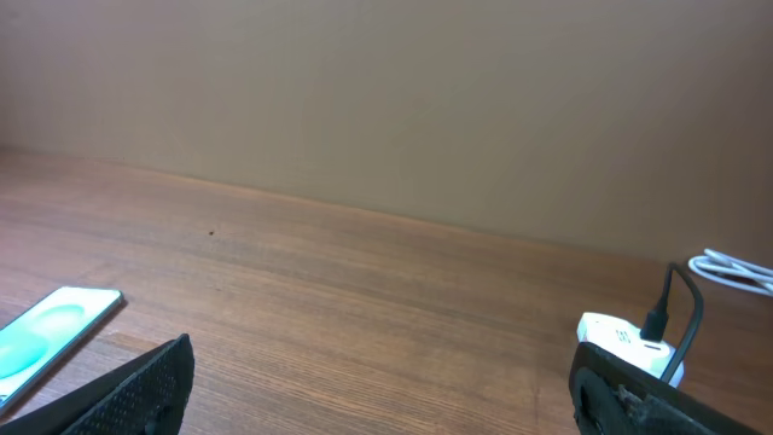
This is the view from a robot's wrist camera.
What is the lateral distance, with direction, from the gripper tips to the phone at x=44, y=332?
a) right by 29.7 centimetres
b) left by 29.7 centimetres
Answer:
b)
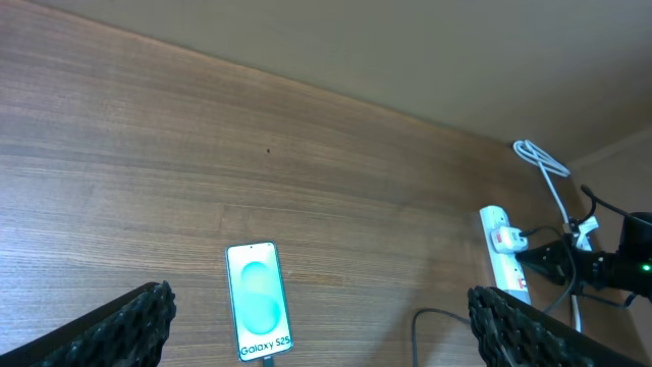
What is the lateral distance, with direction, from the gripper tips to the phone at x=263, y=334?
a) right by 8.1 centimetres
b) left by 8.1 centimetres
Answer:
b)
